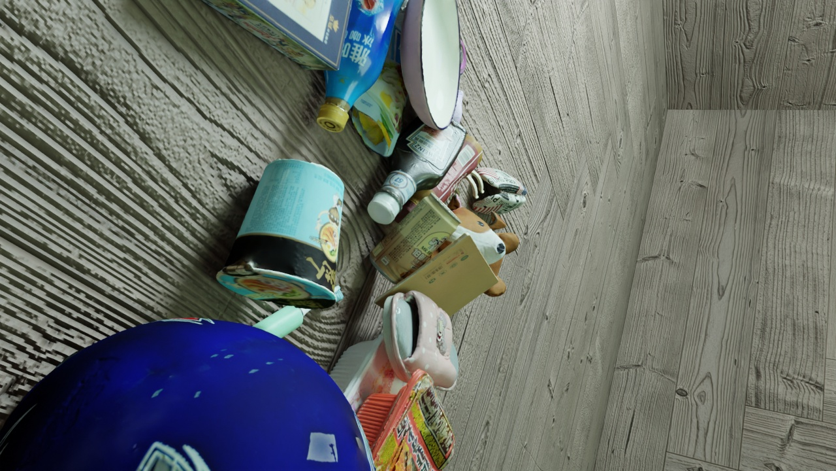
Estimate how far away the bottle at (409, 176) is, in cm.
78.0
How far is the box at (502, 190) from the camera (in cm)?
109.1
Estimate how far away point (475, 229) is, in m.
0.872
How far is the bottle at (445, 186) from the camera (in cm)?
84.7
